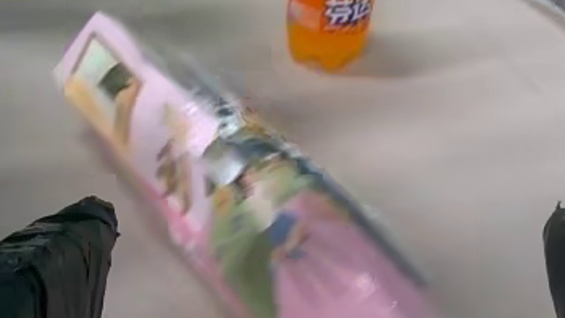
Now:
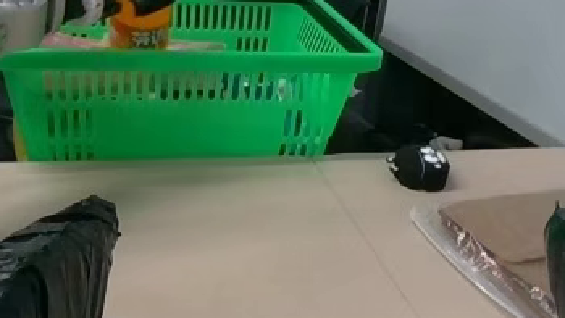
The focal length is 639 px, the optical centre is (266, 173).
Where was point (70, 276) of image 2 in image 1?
on the gripper
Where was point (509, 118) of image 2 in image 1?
out of view
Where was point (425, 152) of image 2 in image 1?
out of view
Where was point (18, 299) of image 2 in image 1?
on the gripper
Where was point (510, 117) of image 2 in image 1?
out of view
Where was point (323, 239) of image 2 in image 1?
out of view
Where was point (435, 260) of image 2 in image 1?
out of view
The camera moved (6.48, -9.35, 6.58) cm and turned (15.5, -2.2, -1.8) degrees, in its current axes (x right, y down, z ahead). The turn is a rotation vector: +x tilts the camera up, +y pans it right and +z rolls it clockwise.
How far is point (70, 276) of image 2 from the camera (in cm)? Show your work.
Same point in image 1: it moves with the camera, so can't triangulate
Depth ≈ 8.0 cm
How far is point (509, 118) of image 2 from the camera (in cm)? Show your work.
Same point in image 1: out of view, so can't triangulate
Depth ≈ 96.8 cm
